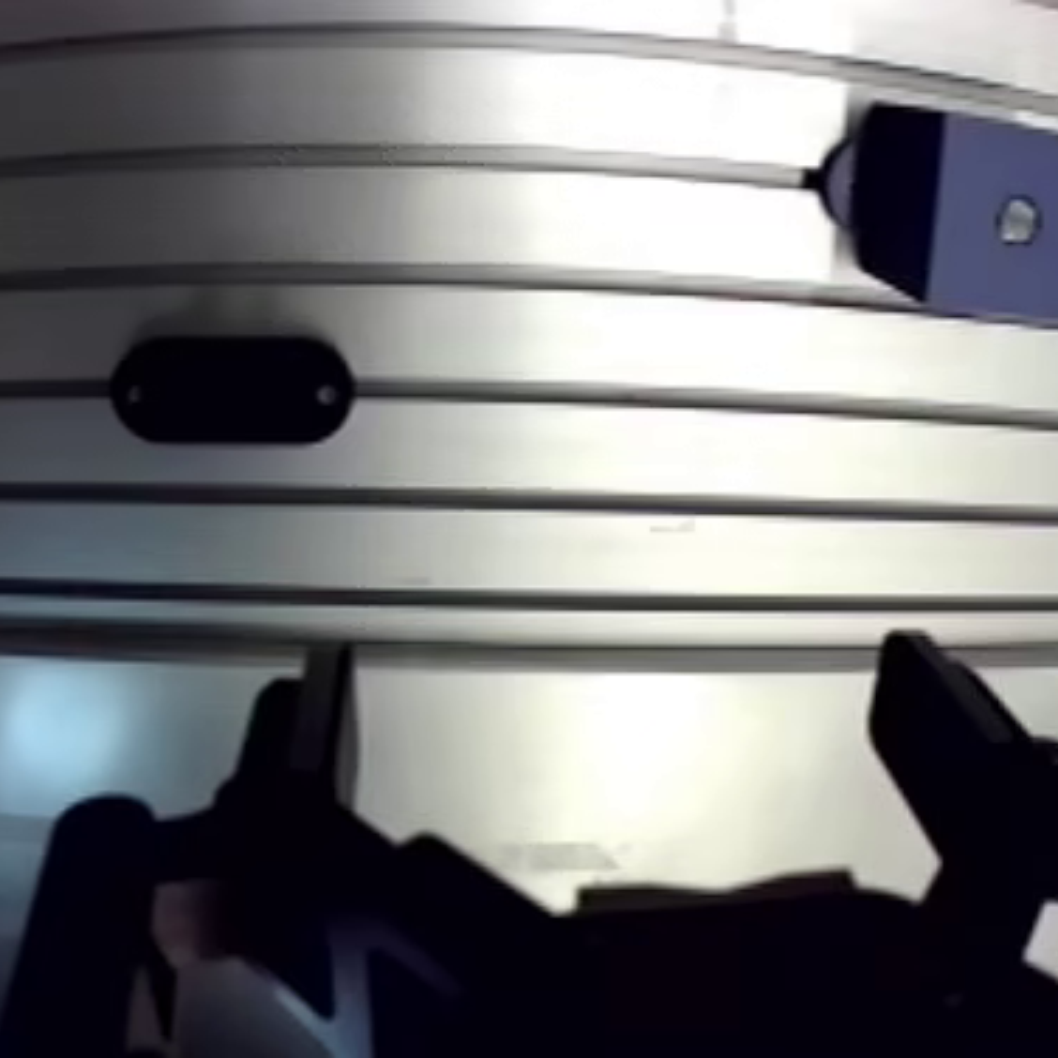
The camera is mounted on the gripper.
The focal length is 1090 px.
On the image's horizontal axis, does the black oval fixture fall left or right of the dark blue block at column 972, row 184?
Left.
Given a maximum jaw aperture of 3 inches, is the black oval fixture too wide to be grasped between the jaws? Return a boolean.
False
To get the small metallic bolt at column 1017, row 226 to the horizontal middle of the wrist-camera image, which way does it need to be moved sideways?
Left.
